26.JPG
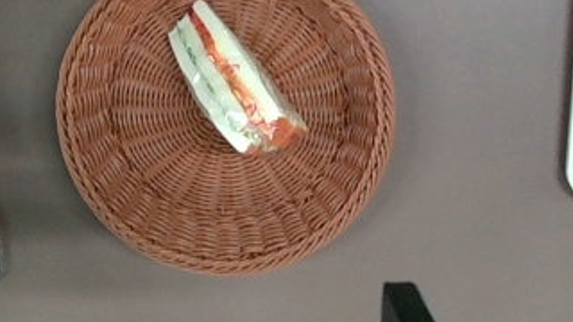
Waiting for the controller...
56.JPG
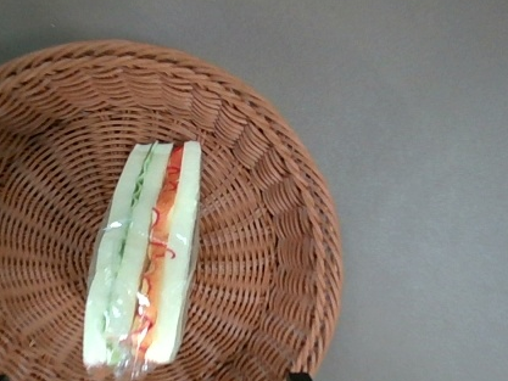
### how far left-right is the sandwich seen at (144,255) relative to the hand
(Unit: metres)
Left 0.02 meters

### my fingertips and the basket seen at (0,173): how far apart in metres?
0.24 meters

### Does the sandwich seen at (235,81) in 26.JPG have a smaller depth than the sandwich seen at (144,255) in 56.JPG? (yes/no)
No

